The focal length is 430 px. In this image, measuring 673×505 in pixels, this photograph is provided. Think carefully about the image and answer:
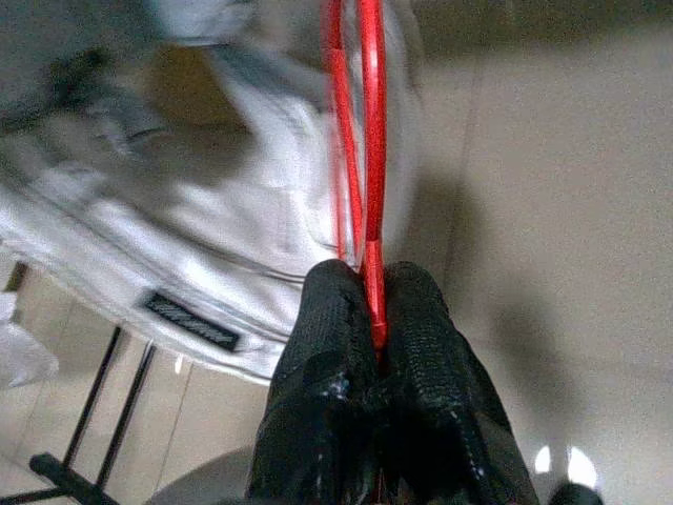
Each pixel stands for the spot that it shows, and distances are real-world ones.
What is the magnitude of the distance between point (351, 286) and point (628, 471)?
0.702 metres

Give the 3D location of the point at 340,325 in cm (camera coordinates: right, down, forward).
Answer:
(0.1, 1.2, 6.5)

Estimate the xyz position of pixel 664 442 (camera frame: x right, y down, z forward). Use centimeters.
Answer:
(44.1, 25.9, 57.0)

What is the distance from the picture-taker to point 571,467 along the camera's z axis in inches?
23.78

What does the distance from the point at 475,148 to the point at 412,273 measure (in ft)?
2.787

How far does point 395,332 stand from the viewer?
2.71 inches

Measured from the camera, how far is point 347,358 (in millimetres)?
60

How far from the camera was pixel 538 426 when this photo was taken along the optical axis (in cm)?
63.7

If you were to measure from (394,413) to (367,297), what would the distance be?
2.1 centimetres

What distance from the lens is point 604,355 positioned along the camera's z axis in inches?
24.94

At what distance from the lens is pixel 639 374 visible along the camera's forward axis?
1.989 ft

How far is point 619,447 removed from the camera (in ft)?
1.927

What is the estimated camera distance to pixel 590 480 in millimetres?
591

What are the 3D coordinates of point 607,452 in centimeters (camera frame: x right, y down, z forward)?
(38.0, 28.4, 59.1)

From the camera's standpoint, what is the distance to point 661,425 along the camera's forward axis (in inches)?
22.71

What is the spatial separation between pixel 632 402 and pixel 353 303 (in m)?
0.705
